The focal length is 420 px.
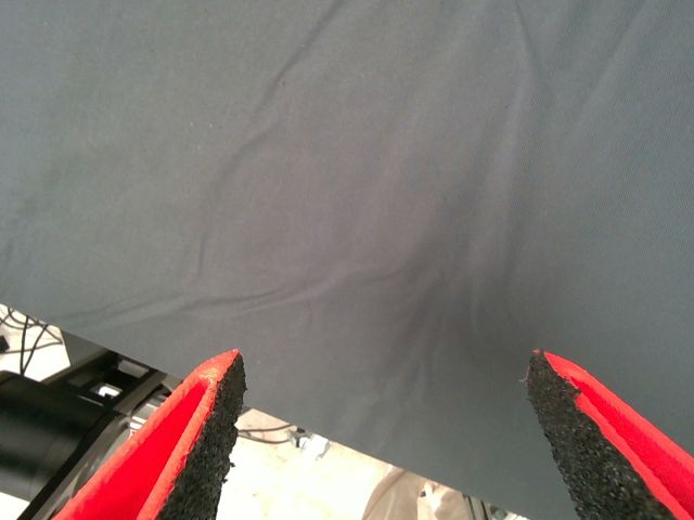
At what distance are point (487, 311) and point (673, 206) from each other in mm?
122

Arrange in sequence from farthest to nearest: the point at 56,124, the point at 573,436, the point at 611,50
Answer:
the point at 56,124, the point at 611,50, the point at 573,436

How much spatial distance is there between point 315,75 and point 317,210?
75 mm

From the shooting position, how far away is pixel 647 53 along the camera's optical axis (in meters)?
0.218

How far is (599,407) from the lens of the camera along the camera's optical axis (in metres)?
0.077

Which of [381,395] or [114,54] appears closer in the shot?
[114,54]

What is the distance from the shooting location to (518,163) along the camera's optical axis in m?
0.237

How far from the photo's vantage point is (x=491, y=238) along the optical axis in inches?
9.87

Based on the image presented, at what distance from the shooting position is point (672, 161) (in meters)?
0.232

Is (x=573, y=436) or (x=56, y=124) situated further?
(x=56, y=124)

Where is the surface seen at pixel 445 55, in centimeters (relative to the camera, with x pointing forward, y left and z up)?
(22.2, -5.1, 11.4)

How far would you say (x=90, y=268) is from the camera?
268 millimetres

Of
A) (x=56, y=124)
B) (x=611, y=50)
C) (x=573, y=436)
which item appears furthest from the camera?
(x=56, y=124)

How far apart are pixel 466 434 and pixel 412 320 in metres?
0.097

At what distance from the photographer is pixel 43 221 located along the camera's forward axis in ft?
0.850

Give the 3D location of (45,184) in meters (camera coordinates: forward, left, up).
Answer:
(0.252, 0.186, 0.051)

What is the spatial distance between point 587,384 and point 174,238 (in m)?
0.241

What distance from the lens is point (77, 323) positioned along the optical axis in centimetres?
28.1

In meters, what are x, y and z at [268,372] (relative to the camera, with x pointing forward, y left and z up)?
(0.286, 0.056, -0.071)

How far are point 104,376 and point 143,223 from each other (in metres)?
0.632

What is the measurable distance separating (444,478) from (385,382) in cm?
9.1

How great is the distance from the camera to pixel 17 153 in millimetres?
246

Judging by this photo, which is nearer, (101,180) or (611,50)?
(611,50)
